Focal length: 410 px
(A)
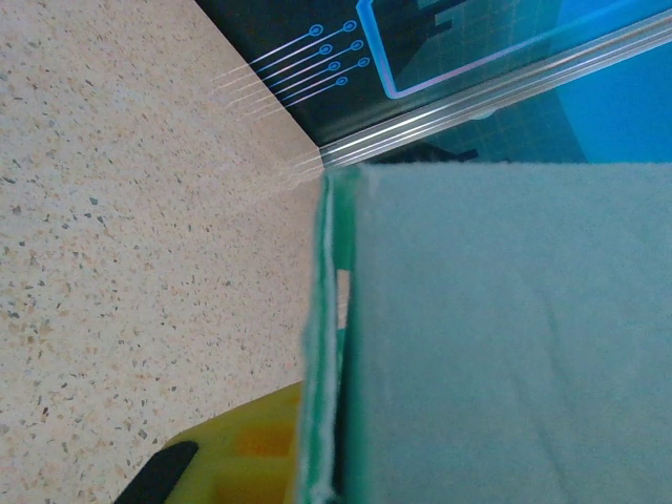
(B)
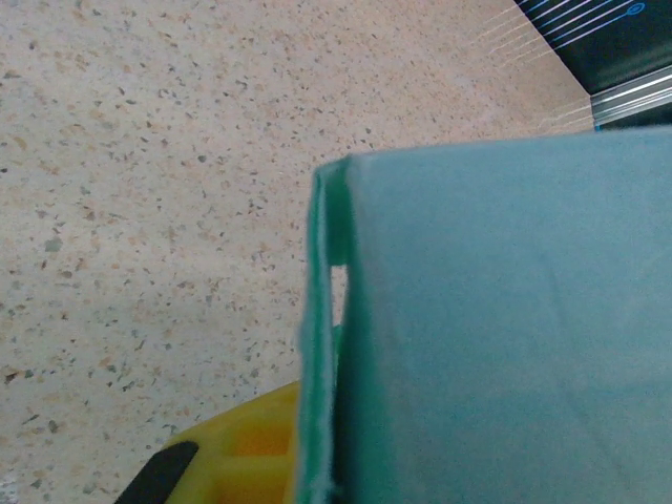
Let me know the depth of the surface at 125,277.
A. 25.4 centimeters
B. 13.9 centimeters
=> B.
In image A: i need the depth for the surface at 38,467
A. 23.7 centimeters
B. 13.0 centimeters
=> B.
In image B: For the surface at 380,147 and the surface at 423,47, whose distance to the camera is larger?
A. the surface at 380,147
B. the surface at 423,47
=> B.
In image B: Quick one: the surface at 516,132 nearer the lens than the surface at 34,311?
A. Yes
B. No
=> B.
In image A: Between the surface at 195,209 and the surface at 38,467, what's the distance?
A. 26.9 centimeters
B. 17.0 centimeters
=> B.
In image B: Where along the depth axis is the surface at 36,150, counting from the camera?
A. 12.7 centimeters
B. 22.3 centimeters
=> A.
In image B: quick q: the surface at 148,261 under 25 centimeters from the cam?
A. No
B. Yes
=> B.
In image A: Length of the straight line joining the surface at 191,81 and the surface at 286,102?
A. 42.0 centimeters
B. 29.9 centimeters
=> B.
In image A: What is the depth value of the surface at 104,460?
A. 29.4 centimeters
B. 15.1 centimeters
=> B.
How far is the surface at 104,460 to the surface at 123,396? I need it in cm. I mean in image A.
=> 2.5 centimeters
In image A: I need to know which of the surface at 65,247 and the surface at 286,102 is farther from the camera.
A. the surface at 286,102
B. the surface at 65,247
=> A.
